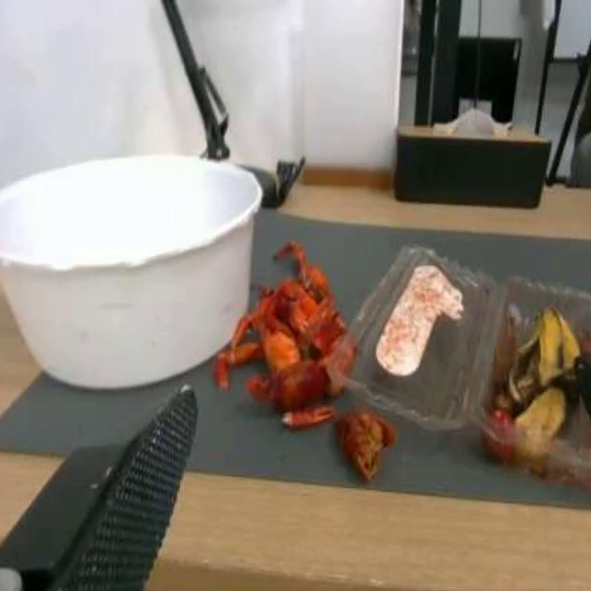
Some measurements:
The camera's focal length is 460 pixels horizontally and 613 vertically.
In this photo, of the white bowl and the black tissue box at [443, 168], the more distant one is the black tissue box.
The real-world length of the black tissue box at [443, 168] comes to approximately 228 millimetres.
